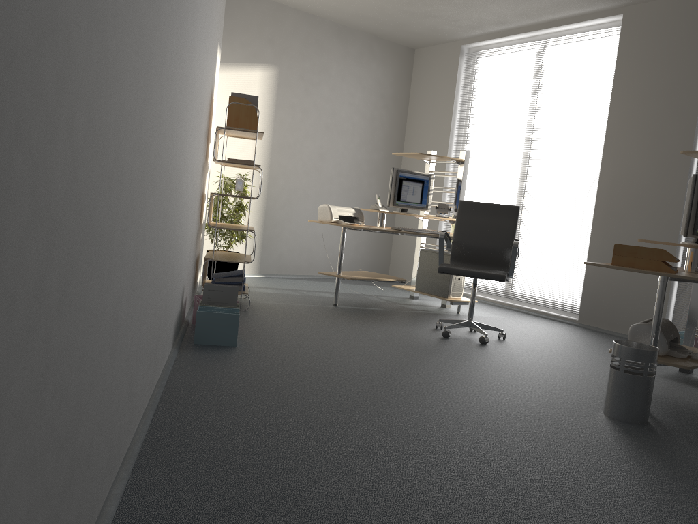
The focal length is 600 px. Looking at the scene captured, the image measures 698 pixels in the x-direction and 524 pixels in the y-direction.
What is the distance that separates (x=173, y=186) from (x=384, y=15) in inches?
188

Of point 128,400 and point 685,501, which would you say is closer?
point 128,400

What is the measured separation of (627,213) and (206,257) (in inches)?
147

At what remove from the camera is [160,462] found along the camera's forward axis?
76.8 inches

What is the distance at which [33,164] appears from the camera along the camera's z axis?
0.82m

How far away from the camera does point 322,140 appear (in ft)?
23.3

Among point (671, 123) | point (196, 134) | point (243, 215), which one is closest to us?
point (196, 134)

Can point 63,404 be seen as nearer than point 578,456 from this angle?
Yes

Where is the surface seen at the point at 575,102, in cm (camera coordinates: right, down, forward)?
(230, -162, 613)

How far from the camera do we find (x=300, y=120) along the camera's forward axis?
6894 mm

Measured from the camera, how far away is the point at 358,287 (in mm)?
6852

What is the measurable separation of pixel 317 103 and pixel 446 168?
1722 mm

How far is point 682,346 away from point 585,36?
369 cm

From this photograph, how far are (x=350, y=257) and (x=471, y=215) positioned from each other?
9.52ft

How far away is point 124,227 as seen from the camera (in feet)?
5.03

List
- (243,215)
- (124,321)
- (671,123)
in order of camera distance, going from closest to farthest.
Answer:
1. (124,321)
2. (671,123)
3. (243,215)

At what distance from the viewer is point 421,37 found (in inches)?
285

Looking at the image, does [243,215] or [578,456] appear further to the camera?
[243,215]

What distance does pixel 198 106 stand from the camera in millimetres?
3498

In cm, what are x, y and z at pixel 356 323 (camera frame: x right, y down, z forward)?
(6, 48, 471)

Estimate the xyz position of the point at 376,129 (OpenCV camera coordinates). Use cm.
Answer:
(35, -166, 757)

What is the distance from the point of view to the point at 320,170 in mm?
7154

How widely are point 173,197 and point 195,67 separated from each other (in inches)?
32.8
